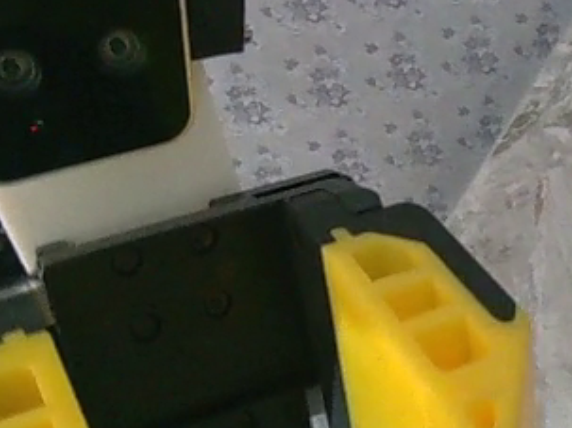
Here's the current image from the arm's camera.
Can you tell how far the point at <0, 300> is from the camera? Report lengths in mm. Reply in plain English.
The point at <0, 300> is at a depth of 155 mm.
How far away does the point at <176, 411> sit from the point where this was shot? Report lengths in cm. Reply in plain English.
From the viewpoint of this photo, the point at <176, 411> is 16.4 cm away.
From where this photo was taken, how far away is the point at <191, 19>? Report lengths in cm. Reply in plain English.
Looking through the camera, the point at <191, 19> is about 14.2 cm away.
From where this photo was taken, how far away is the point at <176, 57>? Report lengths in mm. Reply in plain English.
From the viewpoint of this photo, the point at <176, 57> is 144 mm away.
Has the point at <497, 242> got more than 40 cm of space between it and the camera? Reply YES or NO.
YES
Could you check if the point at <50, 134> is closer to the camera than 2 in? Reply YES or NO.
NO
